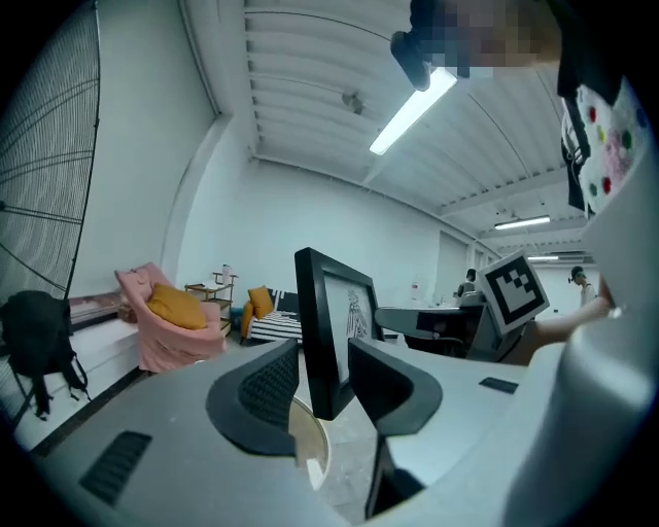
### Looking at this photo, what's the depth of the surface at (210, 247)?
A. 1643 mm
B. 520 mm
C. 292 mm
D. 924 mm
A

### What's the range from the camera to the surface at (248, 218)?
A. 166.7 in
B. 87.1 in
B

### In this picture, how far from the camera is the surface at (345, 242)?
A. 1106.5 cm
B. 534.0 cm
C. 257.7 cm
C

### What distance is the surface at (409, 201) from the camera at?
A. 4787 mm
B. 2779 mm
B

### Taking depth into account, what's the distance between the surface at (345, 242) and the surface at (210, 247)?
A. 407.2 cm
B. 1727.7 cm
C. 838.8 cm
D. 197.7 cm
D

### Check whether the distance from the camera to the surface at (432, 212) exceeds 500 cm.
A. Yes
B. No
B

